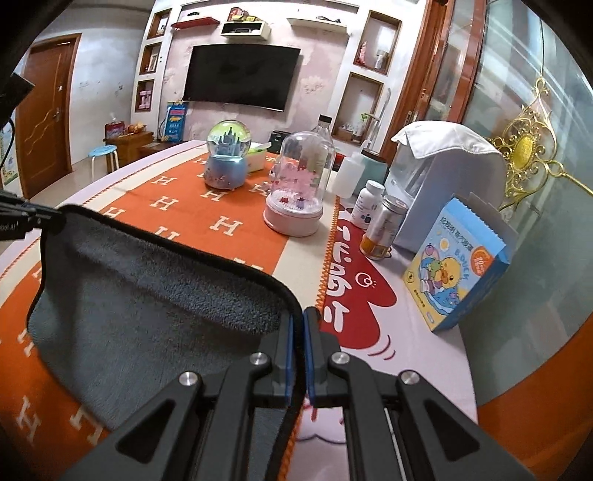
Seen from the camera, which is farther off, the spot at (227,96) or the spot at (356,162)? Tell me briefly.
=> The spot at (227,96) sits farther back.
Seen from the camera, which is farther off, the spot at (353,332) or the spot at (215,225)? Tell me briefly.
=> The spot at (215,225) sits farther back.
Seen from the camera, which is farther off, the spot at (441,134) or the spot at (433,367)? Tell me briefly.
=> The spot at (441,134) sits farther back.
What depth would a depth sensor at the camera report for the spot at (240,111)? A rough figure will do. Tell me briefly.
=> The camera is 179 centimetres from the spot at (240,111).
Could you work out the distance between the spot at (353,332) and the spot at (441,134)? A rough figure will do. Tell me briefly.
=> It's about 36 centimetres.
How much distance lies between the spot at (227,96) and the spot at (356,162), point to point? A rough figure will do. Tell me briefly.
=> About 185 centimetres apart.
